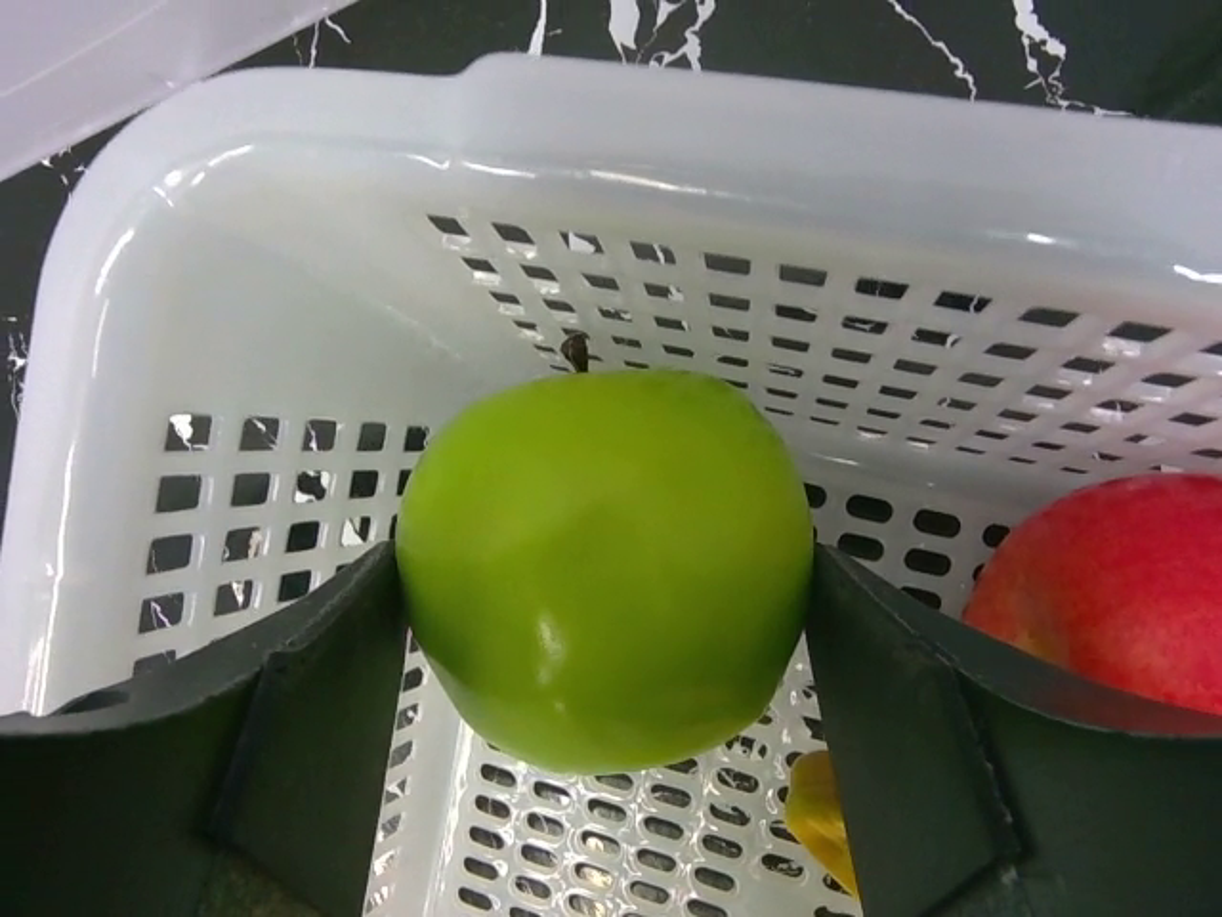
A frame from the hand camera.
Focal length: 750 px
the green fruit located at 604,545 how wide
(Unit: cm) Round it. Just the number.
7
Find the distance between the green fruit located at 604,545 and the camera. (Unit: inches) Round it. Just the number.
4
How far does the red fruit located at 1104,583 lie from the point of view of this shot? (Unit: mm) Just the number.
115
